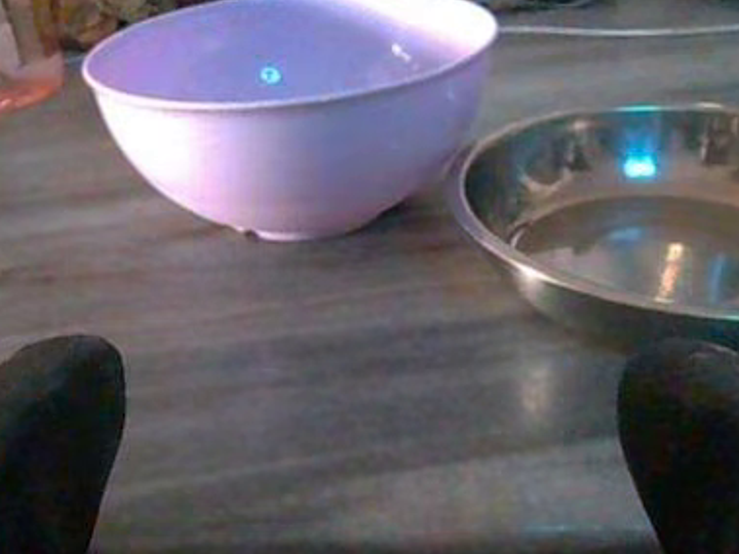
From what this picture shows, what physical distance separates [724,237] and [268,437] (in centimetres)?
17.0

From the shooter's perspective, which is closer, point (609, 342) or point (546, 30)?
point (609, 342)

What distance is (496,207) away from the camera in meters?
0.28

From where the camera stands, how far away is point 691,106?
0.30m

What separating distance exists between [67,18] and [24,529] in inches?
21.22

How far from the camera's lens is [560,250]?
0.28 m

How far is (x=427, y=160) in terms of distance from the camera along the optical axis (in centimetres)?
27.7

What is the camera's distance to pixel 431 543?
18.7 cm

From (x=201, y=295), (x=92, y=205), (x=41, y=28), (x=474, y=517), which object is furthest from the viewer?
(x=41, y=28)

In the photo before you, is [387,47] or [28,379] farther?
[387,47]

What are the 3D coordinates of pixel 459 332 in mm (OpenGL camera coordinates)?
(29, -18, -255)

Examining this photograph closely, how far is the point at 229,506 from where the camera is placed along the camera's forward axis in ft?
0.64

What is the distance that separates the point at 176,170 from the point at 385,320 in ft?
0.28

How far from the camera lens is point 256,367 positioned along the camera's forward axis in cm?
24.2

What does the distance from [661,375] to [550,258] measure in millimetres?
182

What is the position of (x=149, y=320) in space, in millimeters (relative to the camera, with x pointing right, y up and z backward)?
(-76, -15, -269)

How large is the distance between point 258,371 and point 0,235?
16.8 cm

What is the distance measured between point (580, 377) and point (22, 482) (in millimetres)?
189

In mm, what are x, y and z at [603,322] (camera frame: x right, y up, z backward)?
(65, -13, -225)

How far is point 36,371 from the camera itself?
0.263 ft

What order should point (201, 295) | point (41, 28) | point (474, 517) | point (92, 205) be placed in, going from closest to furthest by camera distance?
point (474, 517)
point (201, 295)
point (92, 205)
point (41, 28)

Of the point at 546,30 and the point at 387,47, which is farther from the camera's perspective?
the point at 546,30

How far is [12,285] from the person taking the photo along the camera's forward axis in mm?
300
